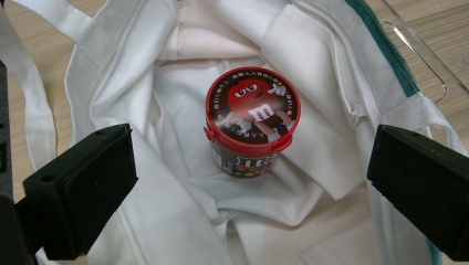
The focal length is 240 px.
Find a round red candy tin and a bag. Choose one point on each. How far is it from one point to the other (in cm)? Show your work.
Round red candy tin: at (252, 101), depth ≈ 16.0 cm
Bag: at (306, 214), depth ≈ 19.3 cm
Difference in the image plane ≈ 9.9 cm
Depth difference = 19.3 − 16.0 = 3.3 cm
Distance = √(difference in the image plane² + depth difference²) = √(9.9² + 3.3²) = 10.4 cm
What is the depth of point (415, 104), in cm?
14.1
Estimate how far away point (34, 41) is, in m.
0.29
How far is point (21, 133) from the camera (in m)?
0.24
